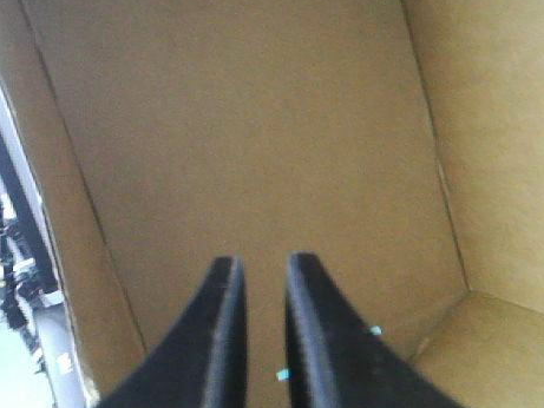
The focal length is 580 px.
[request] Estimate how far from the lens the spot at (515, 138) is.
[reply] The spot at (515, 138) is at a depth of 0.257 m.
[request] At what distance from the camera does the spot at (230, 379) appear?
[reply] The spot at (230, 379) sits 0.087 m from the camera.
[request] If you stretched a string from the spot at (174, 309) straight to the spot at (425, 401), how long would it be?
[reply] Going straight from the spot at (174, 309) to the spot at (425, 401) covers 0.203 m.
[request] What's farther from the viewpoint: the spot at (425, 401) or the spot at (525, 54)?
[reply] Between the spot at (525, 54) and the spot at (425, 401), the one that lies farther from the camera is the spot at (525, 54).
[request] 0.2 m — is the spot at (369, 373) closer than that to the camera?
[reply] Yep
